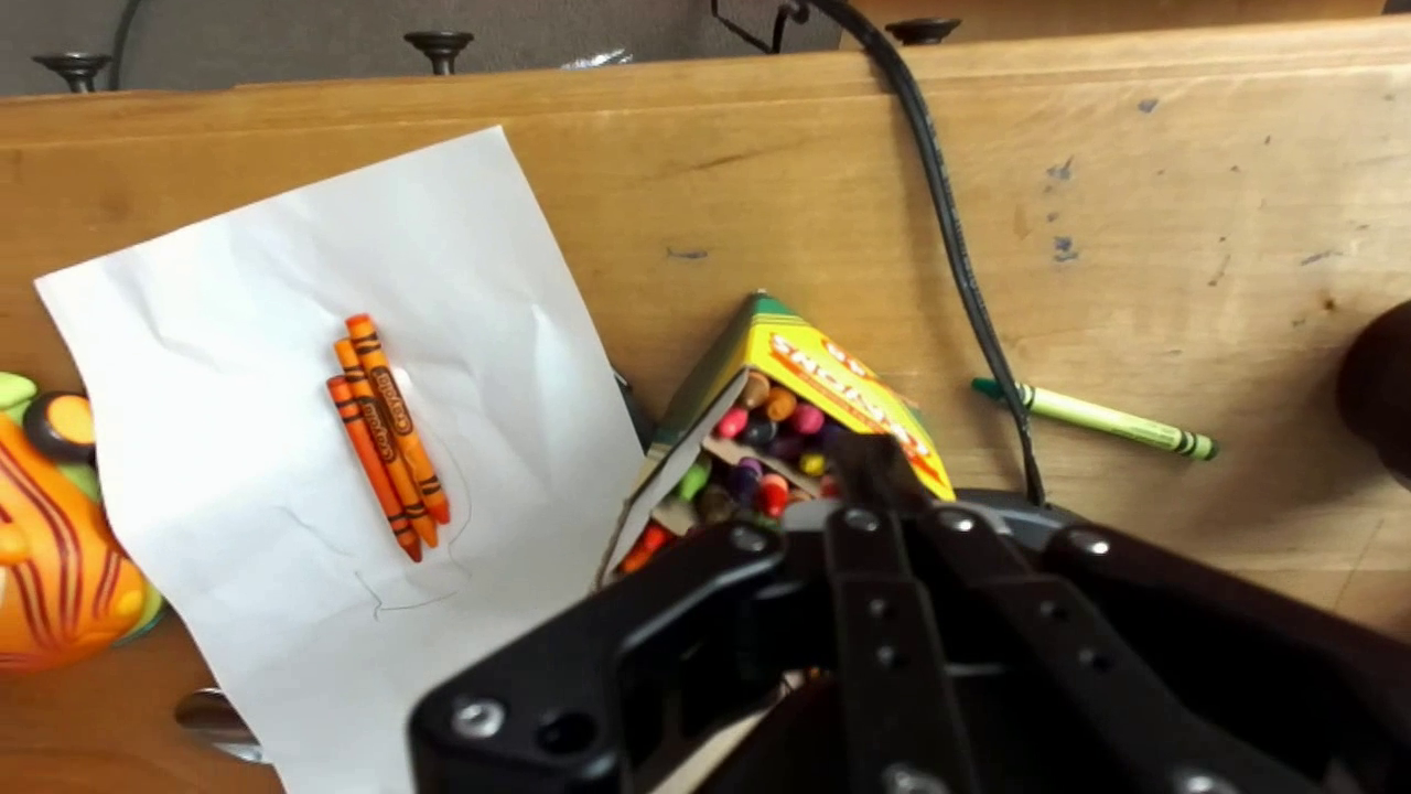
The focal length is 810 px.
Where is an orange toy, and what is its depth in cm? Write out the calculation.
Position in the image: (81, 602)
Opposite edges: (81, 397), (81, 658)
Apparent size = 658 - 397 = 261 px
Actual size: about 10.1 cm
Depth = focal length * actual size / apparent size = 810 * 10.1 / 261 = 31.3 cm
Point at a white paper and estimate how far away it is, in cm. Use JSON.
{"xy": [335, 626], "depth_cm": 34.9}
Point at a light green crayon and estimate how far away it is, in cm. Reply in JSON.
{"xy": [1045, 404], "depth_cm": 28.7}
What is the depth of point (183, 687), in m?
0.38
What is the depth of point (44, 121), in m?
0.29
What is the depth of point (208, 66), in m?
1.01
